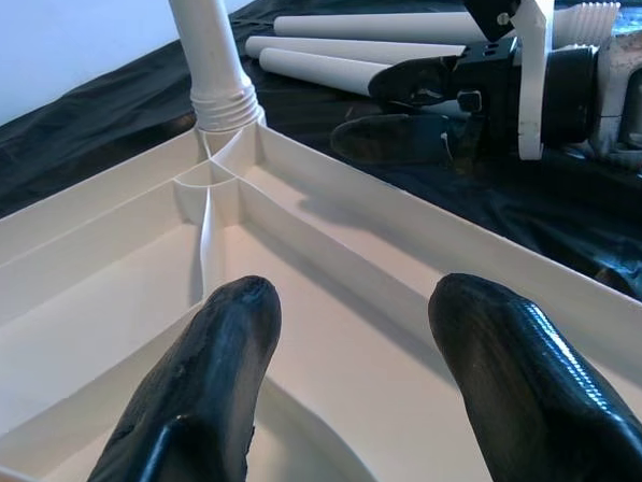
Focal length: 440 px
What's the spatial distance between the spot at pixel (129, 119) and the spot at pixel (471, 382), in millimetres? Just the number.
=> 454
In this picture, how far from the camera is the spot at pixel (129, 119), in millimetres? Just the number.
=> 446
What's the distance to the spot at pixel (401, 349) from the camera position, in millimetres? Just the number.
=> 190
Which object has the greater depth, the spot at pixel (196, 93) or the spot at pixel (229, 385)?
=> spot at pixel (196, 93)
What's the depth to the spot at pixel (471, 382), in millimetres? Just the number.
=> 83
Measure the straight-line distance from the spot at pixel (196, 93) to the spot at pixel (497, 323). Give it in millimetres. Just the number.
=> 304
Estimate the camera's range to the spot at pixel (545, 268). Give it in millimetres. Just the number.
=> 191
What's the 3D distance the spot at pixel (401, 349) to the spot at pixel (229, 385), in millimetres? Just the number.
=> 135
